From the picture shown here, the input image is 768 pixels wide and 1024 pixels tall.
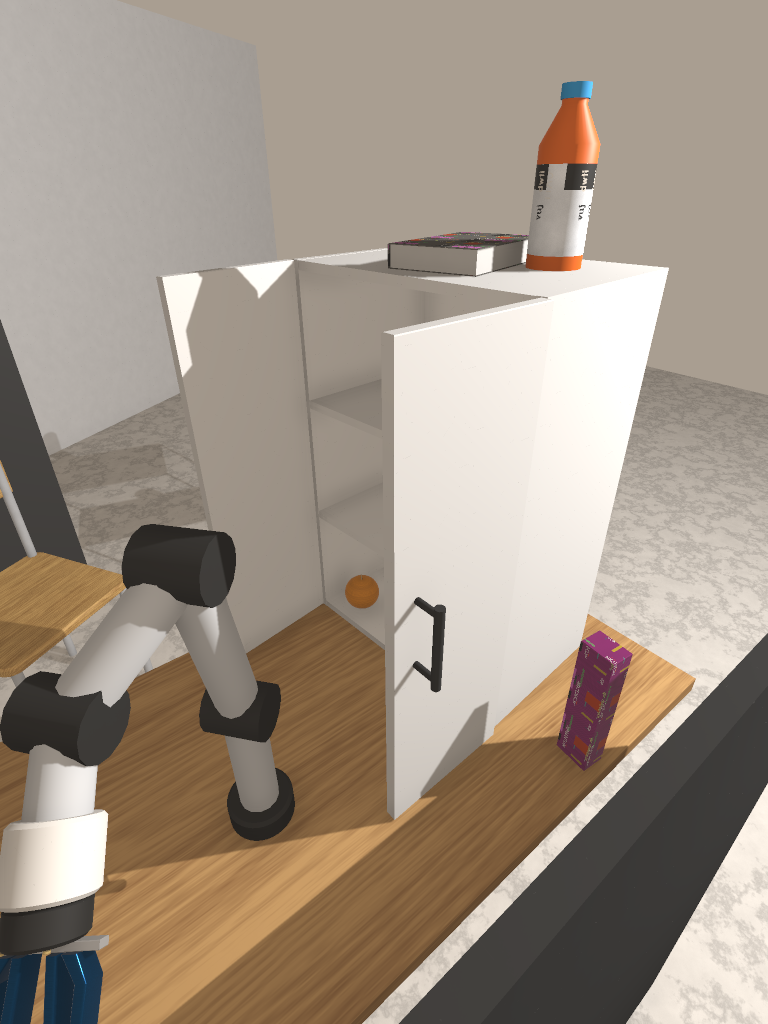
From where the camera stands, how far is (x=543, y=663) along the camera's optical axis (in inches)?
33.49

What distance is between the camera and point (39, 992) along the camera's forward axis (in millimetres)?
549

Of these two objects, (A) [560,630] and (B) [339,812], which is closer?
(B) [339,812]

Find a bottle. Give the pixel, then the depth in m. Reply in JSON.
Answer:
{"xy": [564, 184], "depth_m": 0.584}

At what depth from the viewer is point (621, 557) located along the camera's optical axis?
2613 mm

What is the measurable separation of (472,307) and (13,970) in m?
0.88

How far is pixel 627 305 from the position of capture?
603 mm

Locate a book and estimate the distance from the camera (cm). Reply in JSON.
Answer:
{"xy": [459, 253], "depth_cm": 60.2}

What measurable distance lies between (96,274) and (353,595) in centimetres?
373.8

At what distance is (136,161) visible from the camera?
385.1 cm

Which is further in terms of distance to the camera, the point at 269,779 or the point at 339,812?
the point at 339,812

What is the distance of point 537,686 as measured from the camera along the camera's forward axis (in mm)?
870

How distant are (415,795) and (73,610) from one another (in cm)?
133.8

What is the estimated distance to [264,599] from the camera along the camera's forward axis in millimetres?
920

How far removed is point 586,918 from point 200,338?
0.66 metres

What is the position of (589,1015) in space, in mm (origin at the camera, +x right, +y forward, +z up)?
(191, 519, -469)

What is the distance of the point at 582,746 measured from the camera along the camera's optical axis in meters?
0.73

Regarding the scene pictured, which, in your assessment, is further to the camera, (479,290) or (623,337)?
(623,337)

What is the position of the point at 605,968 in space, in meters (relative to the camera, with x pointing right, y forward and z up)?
(0.173, 0.435, -0.357)
